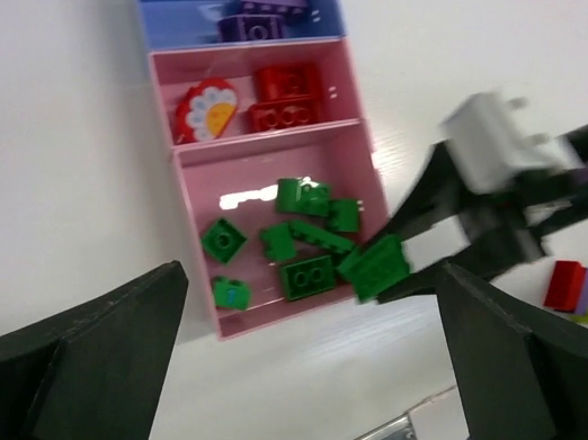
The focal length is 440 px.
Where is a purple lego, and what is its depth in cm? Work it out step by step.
Location: (238, 27)
Edges: (219, 29), (283, 25)
Span in pixels = sqrt((283 - 219)^2 + (29 - 25)^2) = 64 px
Actual span ≈ 5.7 cm
Depth = focal length * actual span / span in pixels = 440 * 5.7 / 64 = 39.2 cm
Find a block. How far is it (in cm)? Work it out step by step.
Location: (223, 241)
Edges: (209, 255), (235, 226)
Span in pixels = sqrt((235 - 209)^2 + (255 - 226)^2) = 39 px
Actual span ≈ 3.4 cm
Depth = focal length * actual span / span in pixels = 440 * 3.4 / 39 = 38.4 cm
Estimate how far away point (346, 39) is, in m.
0.38
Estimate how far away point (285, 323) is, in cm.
42.6
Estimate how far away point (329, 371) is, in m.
0.44
